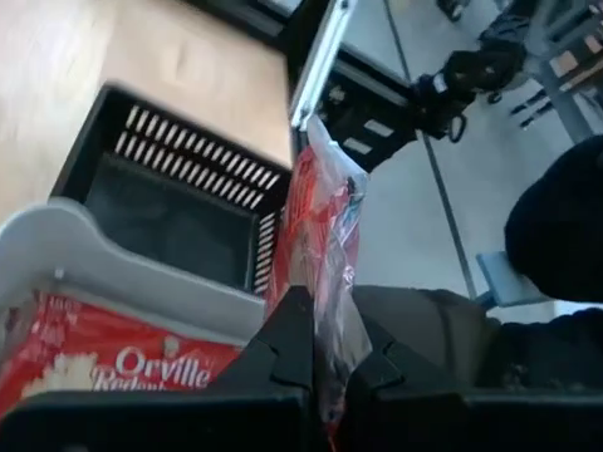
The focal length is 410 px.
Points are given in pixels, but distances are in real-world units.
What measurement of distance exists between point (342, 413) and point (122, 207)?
0.769 feet

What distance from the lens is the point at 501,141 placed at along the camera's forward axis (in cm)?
330.3

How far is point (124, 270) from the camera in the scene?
0.655 ft

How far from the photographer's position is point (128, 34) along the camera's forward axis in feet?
1.144

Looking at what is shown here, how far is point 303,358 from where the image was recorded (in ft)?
0.223

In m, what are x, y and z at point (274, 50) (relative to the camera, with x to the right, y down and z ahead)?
(-0.033, -0.205, 0.476)

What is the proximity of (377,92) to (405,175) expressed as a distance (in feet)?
5.569

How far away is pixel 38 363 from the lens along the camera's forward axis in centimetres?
16.2

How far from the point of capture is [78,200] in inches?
9.14

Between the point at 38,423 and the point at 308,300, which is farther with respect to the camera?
the point at 308,300

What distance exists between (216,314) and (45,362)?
90 millimetres

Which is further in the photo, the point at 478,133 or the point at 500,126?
the point at 500,126

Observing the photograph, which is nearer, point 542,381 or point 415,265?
point 542,381

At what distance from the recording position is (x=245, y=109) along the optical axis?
39.5cm

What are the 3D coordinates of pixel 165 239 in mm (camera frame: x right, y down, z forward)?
(-95, 9, 276)

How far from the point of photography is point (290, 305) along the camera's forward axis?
9.2cm

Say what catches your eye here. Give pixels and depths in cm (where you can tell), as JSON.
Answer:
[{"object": "red snack packet", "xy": [324, 251]}, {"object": "popcorn packet", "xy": [104, 369], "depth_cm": 17.9}]
